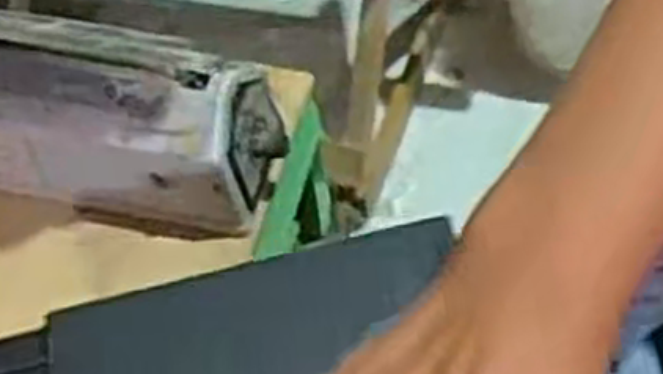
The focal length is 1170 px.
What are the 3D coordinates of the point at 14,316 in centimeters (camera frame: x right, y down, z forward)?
(-16.5, 6.7, 62.7)

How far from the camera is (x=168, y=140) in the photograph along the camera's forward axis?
0.599 m

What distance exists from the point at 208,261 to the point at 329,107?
0.373 m

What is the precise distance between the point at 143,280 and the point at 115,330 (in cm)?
20.3

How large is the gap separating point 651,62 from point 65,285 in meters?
0.394

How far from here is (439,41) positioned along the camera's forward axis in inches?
43.71

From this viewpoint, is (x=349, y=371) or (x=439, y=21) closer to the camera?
(x=349, y=371)

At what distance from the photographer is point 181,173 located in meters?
0.607

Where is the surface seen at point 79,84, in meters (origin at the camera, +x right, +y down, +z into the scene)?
(-0.130, -0.053, 0.608)

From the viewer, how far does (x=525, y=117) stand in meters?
1.107

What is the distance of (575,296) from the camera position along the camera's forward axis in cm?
32.2

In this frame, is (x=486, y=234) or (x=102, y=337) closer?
(x=486, y=234)

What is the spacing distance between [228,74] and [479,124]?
0.519m

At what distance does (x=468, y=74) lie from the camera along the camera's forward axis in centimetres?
111.7

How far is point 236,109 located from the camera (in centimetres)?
61.0

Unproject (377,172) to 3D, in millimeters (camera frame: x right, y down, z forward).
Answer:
(39, -13, 984)

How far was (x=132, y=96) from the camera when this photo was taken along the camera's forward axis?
0.601m

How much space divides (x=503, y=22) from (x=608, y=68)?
2.694 feet

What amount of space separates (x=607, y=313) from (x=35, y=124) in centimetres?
37.9

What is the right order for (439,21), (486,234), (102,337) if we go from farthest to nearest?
(439,21), (102,337), (486,234)

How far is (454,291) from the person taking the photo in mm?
334

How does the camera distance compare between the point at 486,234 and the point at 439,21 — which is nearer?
the point at 486,234

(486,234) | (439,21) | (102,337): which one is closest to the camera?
(486,234)
